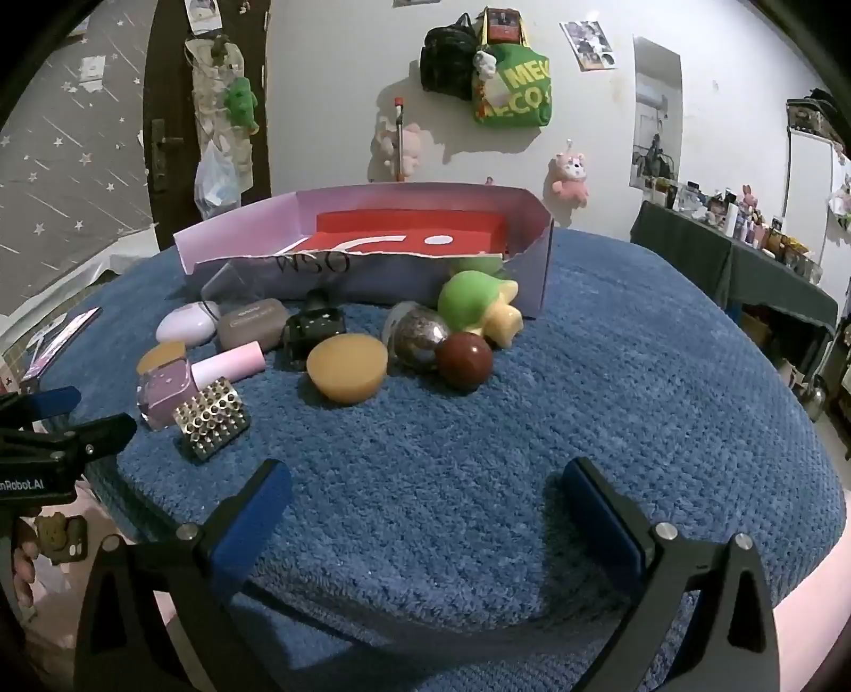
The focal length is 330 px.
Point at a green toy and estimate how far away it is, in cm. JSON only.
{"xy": [474, 301], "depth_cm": 16.7}
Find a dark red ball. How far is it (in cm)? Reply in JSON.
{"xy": [465, 356], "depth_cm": 14.3}
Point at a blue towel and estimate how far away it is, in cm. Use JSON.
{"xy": [426, 539], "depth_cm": 9.5}
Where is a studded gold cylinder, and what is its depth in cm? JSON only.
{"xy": [214, 417], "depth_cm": 11.3}
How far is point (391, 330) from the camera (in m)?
0.16
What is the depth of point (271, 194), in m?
1.36
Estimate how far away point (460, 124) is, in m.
1.12
